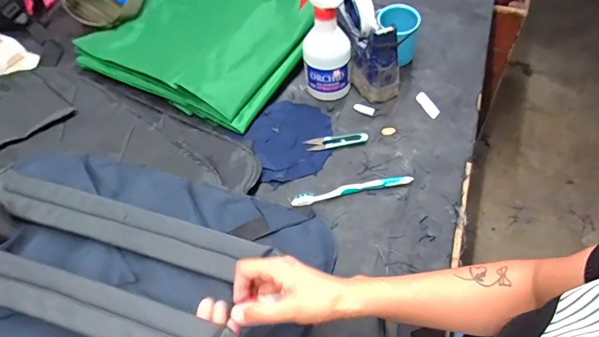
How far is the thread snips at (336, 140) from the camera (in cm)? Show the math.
Edge pixels: (306, 145), (368, 138)
Actual size across the line of sight ≈ 10.1 cm
Size in the image = √((368 - 306)² + (145 - 138)²) = 62 px
Focal length ≈ 380 px
Depth = focal length × actual size / size in the image = 380 × 10.1 / 62 = 61.9 cm
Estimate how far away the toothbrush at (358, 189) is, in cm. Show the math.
Edge pixels: (291, 203), (412, 177)
Actual size across the line of sight ≈ 18.3 cm
Size in the image = √((412 - 291)² + (203 - 177)²) = 124 px
Depth = focal length × actual size / size in the image = 380 × 18.3 / 124 = 56.1 cm
